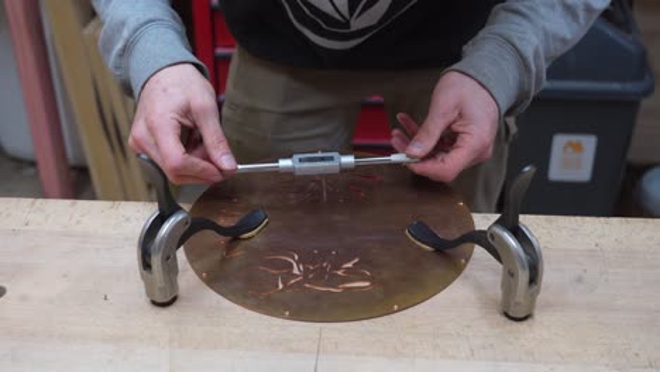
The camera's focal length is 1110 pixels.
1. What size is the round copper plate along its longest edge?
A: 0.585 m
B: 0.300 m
B
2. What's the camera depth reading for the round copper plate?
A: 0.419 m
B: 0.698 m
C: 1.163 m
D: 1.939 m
C
